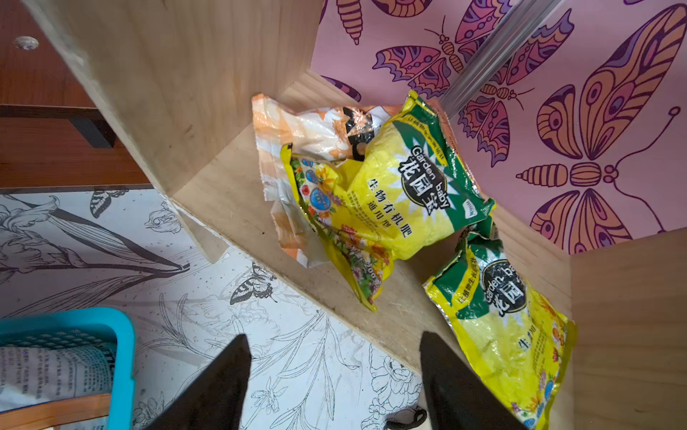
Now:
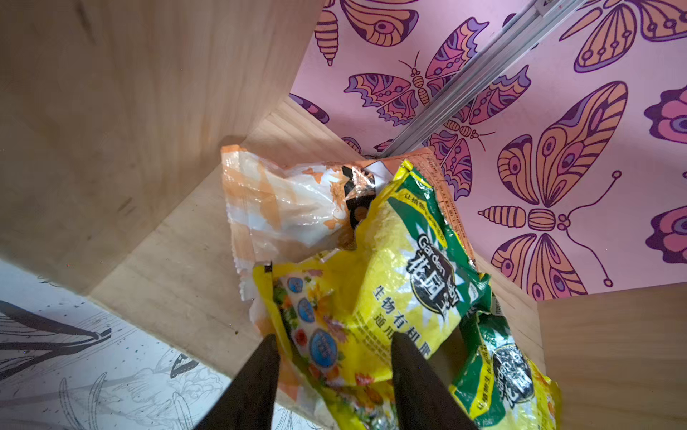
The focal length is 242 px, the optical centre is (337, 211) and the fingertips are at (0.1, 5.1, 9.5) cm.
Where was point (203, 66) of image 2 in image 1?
[228, 30]
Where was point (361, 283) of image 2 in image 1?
[357, 172]
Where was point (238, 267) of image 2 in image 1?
[262, 180]
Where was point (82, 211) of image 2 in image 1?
[165, 123]
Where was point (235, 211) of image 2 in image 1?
[262, 142]
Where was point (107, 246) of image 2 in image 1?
[180, 160]
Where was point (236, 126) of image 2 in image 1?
[262, 85]
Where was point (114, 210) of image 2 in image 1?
[182, 130]
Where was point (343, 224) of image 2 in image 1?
[346, 154]
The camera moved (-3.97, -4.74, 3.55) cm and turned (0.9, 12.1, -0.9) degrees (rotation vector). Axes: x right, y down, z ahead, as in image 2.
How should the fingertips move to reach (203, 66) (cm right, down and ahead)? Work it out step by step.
In image 1: (228, 30)
Lens distortion: small, but non-square pixels can throw off triangulation
Estimated depth ~ 9.1 cm
Right of the camera ~ -5.0 cm
Down from the camera ~ -5.0 cm
From the fingertips = (right, down, depth) - fingertips = (-5.0, -5.0, 9.1) - (0.1, 5.1, 9.5) = (-5.1, -10.1, -0.4) cm
Between the fingers? no
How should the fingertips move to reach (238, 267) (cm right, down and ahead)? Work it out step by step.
In image 1: (262, 180)
Lens distortion: small, but non-square pixels can throw off triangulation
Estimated depth ~ 12.9 cm
Right of the camera ~ -5.3 cm
Down from the camera ~ 2.8 cm
From the fingertips = (right, down, depth) - fingertips = (-5.3, 2.8, 12.9) - (0.1, 5.1, 9.5) = (-5.4, -2.3, 3.4) cm
Between the fingers? no
